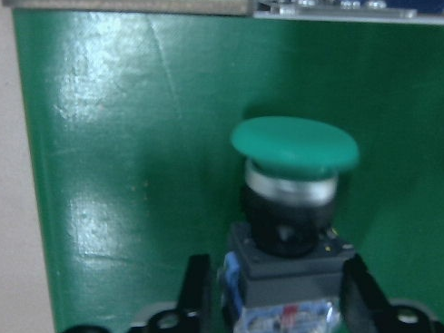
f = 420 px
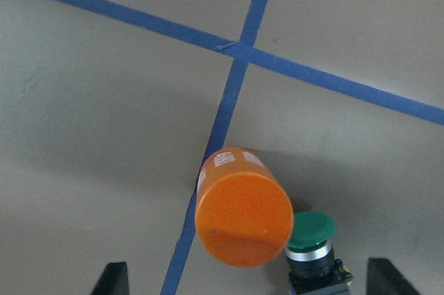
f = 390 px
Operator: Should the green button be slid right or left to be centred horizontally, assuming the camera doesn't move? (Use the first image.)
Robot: Left
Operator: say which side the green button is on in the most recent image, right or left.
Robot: Right
